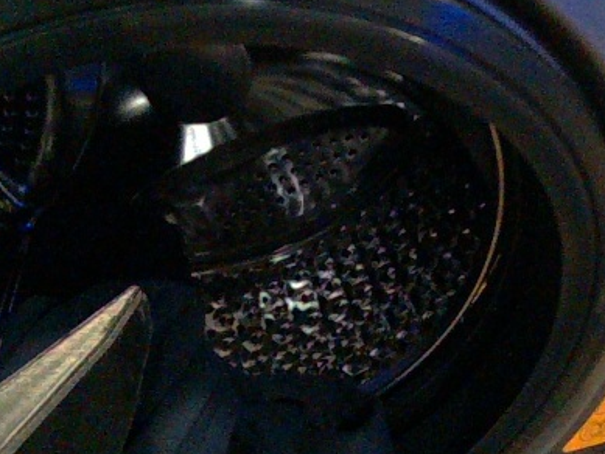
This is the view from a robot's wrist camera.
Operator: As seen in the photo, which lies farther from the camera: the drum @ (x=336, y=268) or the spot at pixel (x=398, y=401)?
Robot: The drum @ (x=336, y=268).
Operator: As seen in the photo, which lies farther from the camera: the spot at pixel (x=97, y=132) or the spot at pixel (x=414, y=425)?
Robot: The spot at pixel (x=97, y=132).
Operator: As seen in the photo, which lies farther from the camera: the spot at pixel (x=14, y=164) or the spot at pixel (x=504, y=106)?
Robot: The spot at pixel (x=14, y=164).
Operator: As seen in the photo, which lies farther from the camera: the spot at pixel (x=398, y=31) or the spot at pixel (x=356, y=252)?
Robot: The spot at pixel (x=356, y=252).
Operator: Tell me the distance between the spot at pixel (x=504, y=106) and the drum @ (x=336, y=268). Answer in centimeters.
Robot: 46.3 centimetres.
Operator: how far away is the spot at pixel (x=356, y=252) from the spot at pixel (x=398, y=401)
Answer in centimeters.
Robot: 20.0 centimetres.
